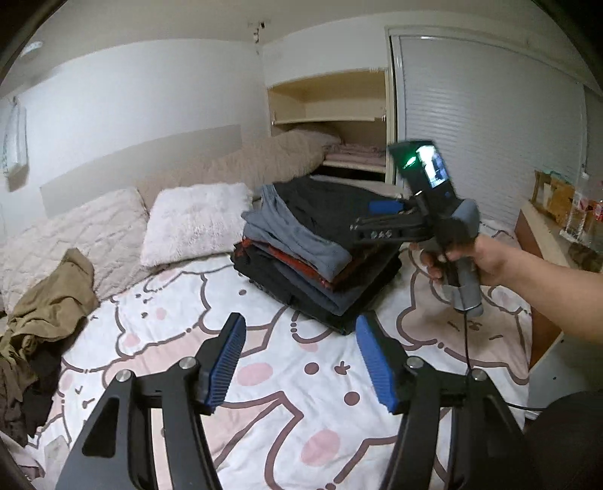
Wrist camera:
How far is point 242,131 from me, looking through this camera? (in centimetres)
122.0 cm.

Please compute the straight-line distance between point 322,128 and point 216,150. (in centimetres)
70.1 cm.

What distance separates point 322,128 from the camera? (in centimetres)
135.5 cm.

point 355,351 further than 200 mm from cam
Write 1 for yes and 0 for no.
1

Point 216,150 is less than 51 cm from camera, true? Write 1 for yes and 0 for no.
0

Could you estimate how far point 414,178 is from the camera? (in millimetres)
199 mm.

